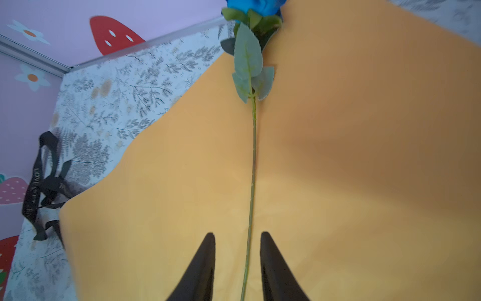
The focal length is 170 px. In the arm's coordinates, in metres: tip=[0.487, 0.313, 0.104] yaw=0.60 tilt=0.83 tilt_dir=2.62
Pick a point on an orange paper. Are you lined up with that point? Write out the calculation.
Orange paper: pixel (364, 156)
Spot straight below the gripper: (272, 221)
Offset right in the picture ≈ 0.086 m
Offset up in the picture ≈ 0.054 m
Picture right, in the arm's axes = (cos(yaw), sin(yaw)) = (cos(0.60), sin(0.60)) = (0.825, 0.565)
Picture up, in the arm's axes = (-sin(yaw), cos(yaw)) = (-0.565, 0.825)
Move = offset right × picture right + offset up × picture up = 0.086 × (0.825, 0.565) + 0.054 × (-0.565, 0.825) = (0.040, 0.093) m
Goal = tip + move = (0.487, 0.313) + (0.040, 0.093) = (0.527, 0.406) m
Distance to move = √(0.040² + 0.093²) = 0.101 m
Lined up (within 0.02 m)? 0.101 ≥ 0.02, so no
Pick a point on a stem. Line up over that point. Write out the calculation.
Stem: pixel (253, 182)
Spot straight below the gripper: (272, 221)
Offset right in the picture ≈ -0.018 m
Offset up in the picture ≈ 0.036 m
Picture right, in the arm's axes = (cos(yaw), sin(yaw)) = (cos(0.60), sin(0.60)) = (0.825, 0.565)
Picture up, in the arm's axes = (-sin(yaw), cos(yaw)) = (-0.565, 0.825)
Move = offset right × picture right + offset up × picture up = -0.018 × (0.825, 0.565) + 0.036 × (-0.565, 0.825) = (-0.035, 0.020) m
Goal = tip + move = (0.487, 0.313) + (-0.035, 0.020) = (0.452, 0.333) m
Distance to move = √((-0.035)² + 0.020²) = 0.040 m
Lined up already (within 0.02 m)? 0.040 ≥ 0.02, so no
